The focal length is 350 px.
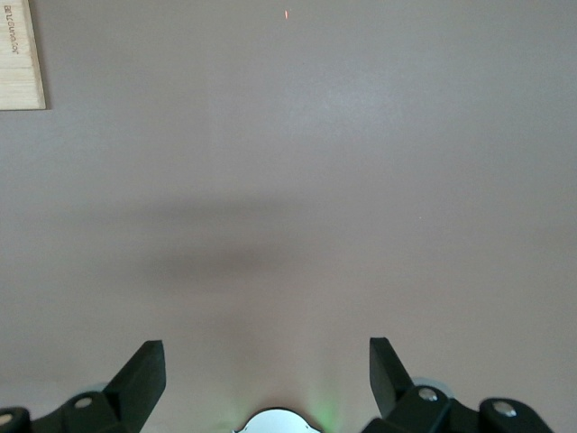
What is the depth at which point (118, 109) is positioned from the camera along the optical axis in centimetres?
59.1

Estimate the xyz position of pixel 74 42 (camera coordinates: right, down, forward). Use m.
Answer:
(-0.357, -0.289, 0.570)

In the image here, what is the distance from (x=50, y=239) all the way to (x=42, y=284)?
0.308 feet

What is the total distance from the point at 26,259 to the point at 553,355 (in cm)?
103.4

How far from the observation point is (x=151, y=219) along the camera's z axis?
0.631 metres

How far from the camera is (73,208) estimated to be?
62.8 centimetres

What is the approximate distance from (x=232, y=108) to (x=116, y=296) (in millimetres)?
415

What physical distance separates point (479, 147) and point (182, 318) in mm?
627

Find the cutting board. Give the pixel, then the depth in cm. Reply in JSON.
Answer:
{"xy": [18, 54], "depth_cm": 56.9}

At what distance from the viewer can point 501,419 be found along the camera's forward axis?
0.300 ft

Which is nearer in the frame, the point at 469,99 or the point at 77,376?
the point at 469,99

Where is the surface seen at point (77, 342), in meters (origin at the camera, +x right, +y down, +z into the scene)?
(-0.421, 0.246, 0.684)

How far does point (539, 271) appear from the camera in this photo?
649mm

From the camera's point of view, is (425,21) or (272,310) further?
(272,310)

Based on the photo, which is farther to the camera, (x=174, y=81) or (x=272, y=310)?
(x=272, y=310)

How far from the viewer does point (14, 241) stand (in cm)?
64.0

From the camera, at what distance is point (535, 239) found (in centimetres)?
63.6

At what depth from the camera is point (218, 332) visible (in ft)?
2.223
